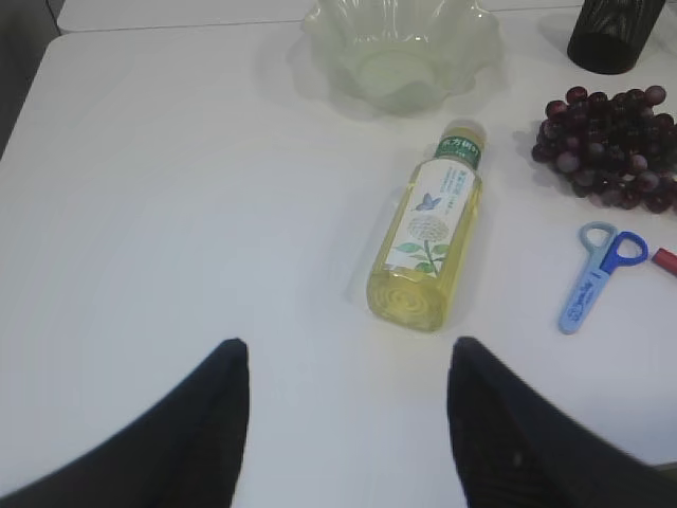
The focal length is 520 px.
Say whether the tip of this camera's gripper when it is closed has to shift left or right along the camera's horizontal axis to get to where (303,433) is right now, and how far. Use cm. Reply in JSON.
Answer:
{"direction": "left", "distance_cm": 2.6}

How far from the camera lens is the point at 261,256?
1.432ft

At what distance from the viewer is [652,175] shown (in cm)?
44.6

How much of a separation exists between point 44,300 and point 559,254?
417mm

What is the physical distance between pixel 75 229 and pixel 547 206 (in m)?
0.418

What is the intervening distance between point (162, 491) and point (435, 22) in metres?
0.631

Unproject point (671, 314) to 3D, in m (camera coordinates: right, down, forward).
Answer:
(0.255, 0.060, 0.404)

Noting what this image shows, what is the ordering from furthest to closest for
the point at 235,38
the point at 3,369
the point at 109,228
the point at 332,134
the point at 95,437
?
the point at 235,38 → the point at 332,134 → the point at 109,228 → the point at 3,369 → the point at 95,437

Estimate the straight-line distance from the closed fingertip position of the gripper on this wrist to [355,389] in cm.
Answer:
25.4

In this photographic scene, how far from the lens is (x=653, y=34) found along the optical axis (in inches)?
25.98

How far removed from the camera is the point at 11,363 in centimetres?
37.5

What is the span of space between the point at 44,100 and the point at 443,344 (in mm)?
493

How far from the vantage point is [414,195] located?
40.4cm

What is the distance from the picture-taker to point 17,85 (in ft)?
3.993

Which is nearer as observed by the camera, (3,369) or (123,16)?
(3,369)

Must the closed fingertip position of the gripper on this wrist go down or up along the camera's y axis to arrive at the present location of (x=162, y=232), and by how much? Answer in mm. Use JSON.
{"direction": "up", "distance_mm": 35}

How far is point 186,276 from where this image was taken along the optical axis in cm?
42.3

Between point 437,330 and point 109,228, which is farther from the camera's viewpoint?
point 109,228

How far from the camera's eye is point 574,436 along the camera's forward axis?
7.9cm

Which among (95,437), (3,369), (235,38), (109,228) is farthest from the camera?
(235,38)

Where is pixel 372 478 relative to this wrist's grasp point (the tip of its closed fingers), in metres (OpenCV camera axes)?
(0.019, 0.120, 0.207)

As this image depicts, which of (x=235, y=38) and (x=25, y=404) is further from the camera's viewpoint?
(x=235, y=38)

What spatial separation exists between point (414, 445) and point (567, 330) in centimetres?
14.6

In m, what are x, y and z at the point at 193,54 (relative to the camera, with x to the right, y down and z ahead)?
(-0.175, -0.218, 0.627)

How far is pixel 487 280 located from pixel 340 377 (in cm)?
14.5

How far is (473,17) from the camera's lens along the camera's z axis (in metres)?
0.594

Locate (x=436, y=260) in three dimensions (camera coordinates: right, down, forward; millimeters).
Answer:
(67, 17, 359)
